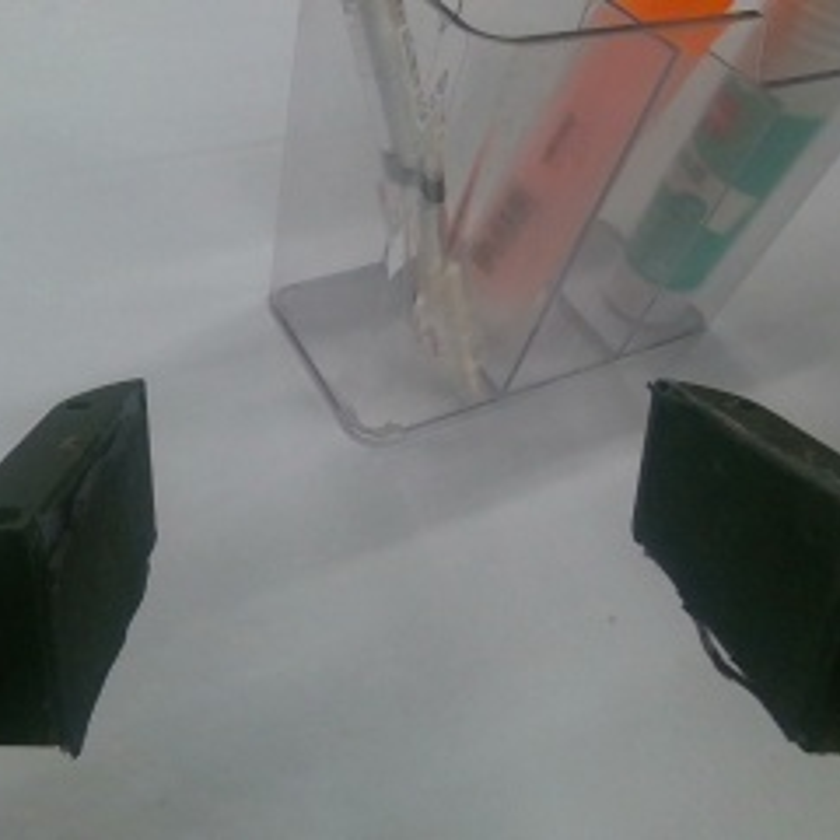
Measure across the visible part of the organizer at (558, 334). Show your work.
Real size ≈ 13.1 cm
Opposite edges: (278, 220), (789, 220)
Apparent size = 789 − 278 = 511 px
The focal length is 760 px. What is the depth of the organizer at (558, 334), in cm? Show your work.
Depth = focal length × real size / apparent size = 760 × 13.1 / 511 = 19.5 cm
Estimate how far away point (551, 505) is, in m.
0.187
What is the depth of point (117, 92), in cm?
27.6
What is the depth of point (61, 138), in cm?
25.5
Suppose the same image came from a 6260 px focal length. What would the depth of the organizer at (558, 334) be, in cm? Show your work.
Depth = focal length × real size / apparent size = 6260 × 13.1 / 511 = 160.5 cm
